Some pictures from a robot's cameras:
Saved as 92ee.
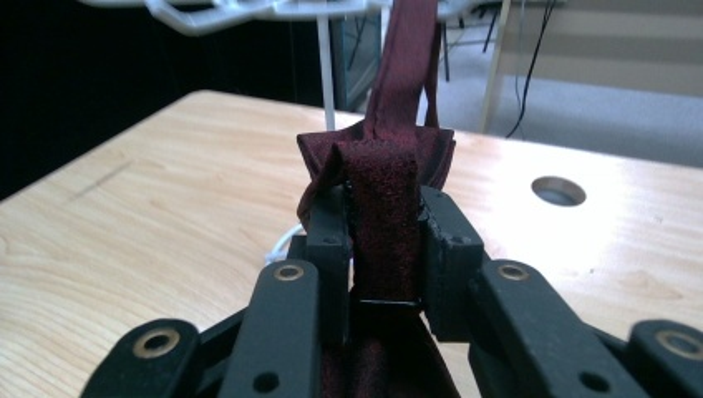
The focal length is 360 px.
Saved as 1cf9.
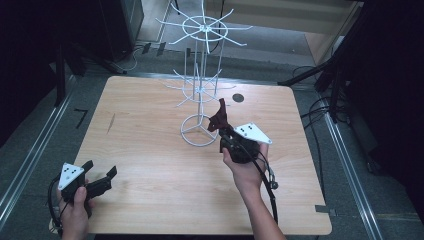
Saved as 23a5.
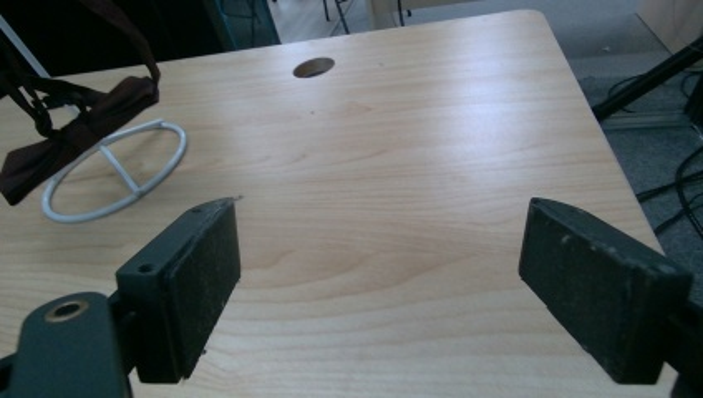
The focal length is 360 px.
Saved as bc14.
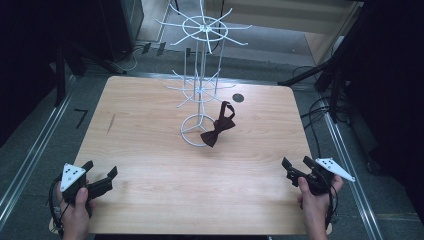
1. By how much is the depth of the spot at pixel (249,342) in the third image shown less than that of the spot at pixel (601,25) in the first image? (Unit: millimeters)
951 mm
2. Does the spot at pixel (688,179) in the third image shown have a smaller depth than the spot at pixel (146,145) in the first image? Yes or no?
no
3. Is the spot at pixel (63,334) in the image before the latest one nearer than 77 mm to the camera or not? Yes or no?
yes
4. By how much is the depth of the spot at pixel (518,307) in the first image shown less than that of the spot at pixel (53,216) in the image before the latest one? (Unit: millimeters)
242 mm
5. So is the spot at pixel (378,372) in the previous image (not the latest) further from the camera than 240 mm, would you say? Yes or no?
no
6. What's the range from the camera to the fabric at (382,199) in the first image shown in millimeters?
88 mm
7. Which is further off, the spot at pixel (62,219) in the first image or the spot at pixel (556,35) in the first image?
the spot at pixel (556,35) in the first image
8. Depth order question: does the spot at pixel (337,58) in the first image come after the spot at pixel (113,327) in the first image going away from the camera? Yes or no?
yes
